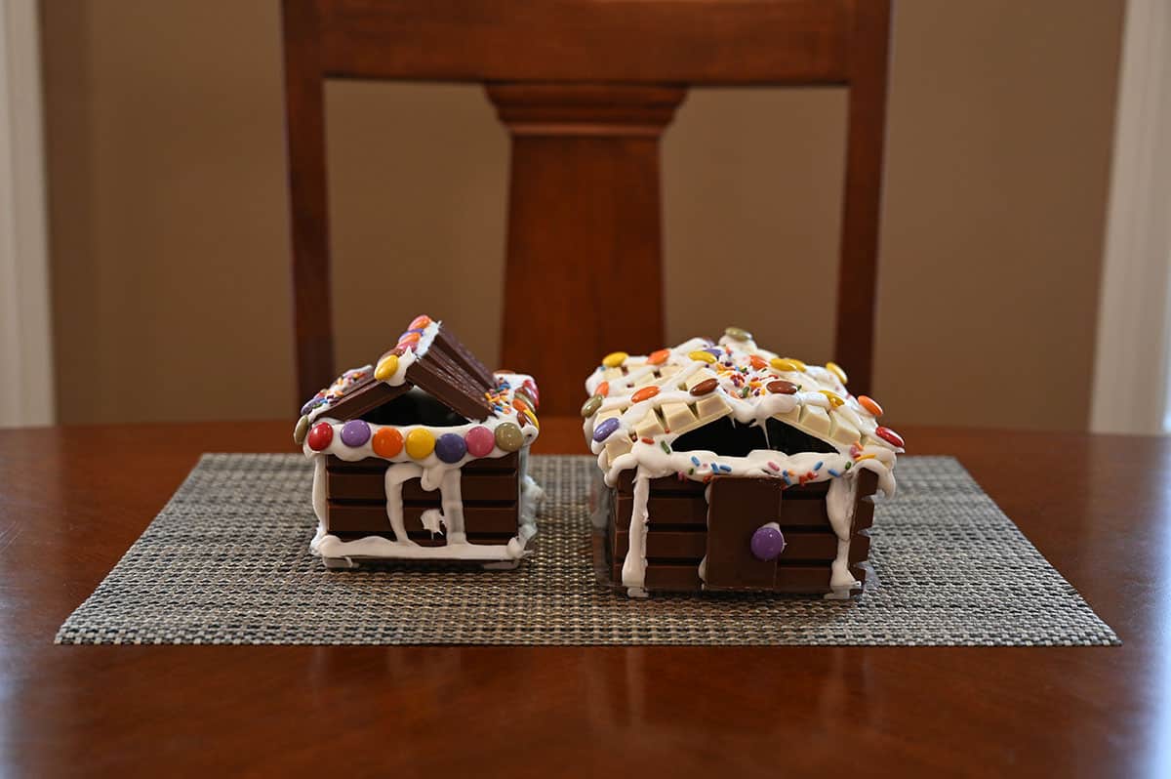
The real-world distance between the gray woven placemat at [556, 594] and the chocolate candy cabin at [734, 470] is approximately 9.9 cm.
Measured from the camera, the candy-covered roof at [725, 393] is 92.0 cm away.
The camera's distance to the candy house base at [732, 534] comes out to 91.3 cm.
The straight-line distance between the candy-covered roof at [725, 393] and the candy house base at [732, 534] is 6.4 cm.
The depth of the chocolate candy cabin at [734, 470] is 90.7 cm.
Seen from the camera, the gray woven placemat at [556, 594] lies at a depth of 92.4 cm.
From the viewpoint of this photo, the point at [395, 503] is 93.6 cm away.
